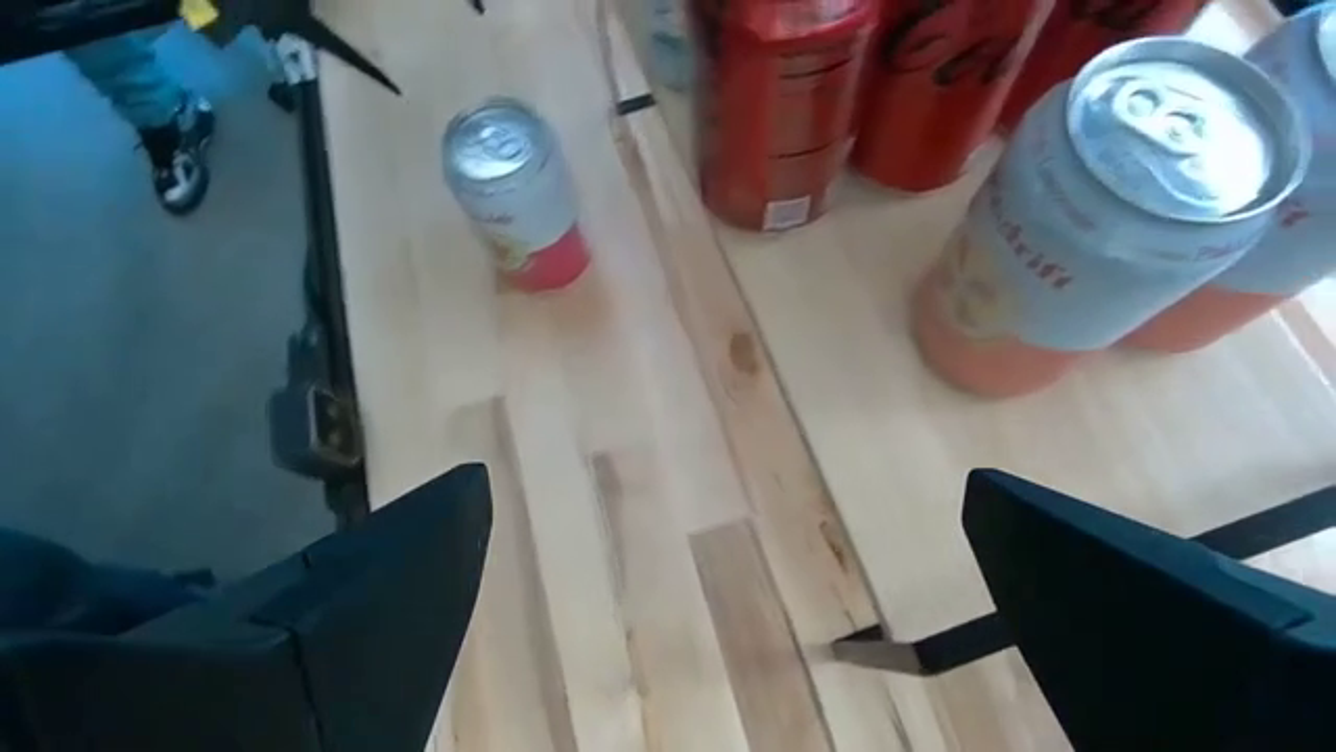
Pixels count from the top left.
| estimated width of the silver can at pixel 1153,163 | 0.06 metres |
